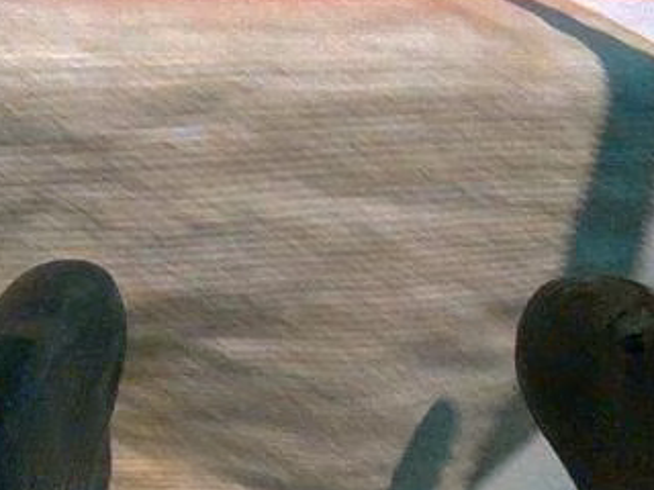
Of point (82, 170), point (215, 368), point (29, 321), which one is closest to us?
point (29, 321)

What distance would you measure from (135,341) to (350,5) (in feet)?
0.212

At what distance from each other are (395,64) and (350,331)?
0.042 m

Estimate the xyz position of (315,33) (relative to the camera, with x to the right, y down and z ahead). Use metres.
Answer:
(-0.002, -0.031, 0.123)

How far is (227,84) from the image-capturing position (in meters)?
0.112

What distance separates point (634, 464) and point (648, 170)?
0.069 m

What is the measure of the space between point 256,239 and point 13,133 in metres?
0.037

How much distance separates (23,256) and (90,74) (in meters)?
0.027

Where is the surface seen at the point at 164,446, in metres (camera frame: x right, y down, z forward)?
(-0.028, 0.034, 0.138)

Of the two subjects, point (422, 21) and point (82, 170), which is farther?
point (422, 21)

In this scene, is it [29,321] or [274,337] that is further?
[274,337]

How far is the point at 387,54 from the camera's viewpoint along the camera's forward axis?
0.395 feet

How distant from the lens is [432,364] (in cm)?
13.8

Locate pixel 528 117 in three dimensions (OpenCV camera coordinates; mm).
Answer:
(30, -19, 125)

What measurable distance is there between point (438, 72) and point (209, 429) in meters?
0.068

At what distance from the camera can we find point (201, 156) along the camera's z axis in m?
0.113

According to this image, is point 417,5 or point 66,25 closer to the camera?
point 66,25

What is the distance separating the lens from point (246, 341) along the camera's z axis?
0.420 feet

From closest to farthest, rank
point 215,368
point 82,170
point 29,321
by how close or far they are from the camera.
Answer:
point 29,321 < point 82,170 < point 215,368

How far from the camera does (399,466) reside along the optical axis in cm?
15.1

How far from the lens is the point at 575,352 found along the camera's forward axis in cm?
9.5

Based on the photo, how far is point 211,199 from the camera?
0.379ft

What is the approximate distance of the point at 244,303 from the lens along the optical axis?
12.5cm
